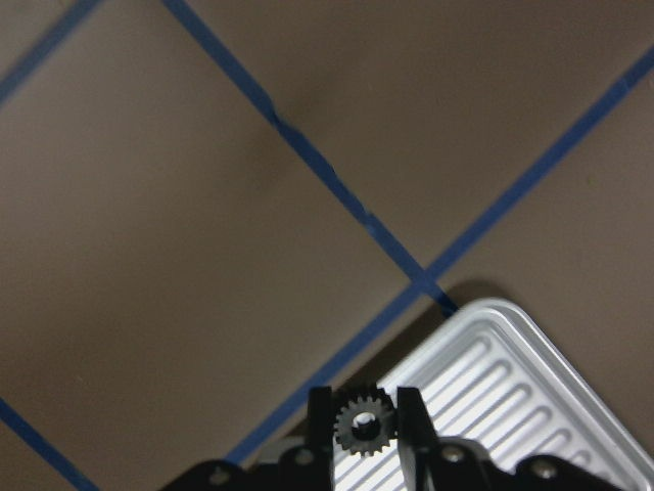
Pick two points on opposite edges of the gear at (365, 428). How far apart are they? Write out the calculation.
True size ≈ 2.1 cm
Opposite edges: (365, 386), (365, 454)
Size in pixels = 454 - 386 = 68 px
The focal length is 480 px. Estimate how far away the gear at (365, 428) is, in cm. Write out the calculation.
Distance = focal length * true size / size in pixels = 480 * 2.1 / 68 = 14.8 cm
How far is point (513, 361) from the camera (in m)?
0.295
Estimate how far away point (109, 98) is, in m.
0.270
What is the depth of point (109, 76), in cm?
26.8
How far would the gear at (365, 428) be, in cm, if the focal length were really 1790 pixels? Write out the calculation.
Distance = focal length * true size / size in pixels = 1790 * 2.1 / 68 = 55.3 cm
